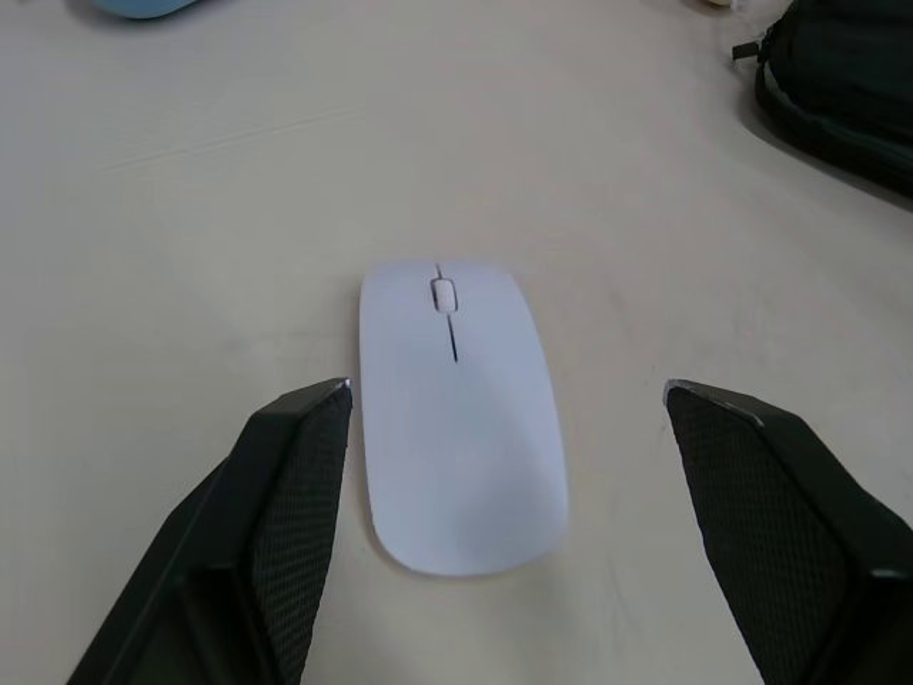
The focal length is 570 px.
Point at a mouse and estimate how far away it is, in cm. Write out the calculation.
Location: (458, 406)
Edges: (362, 424), (557, 410)
Apparent span = √((557 − 362)² + (424 − 410)²) = 196 px
Actual span ≈ 5.7 cm
Distance from the camera = focal length × actual span ÷ apparent span = 570 × 5.7 ÷ 196 = 16.6 cm
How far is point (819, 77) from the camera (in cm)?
26.7
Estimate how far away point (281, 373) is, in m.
0.173
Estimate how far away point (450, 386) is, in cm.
16.4
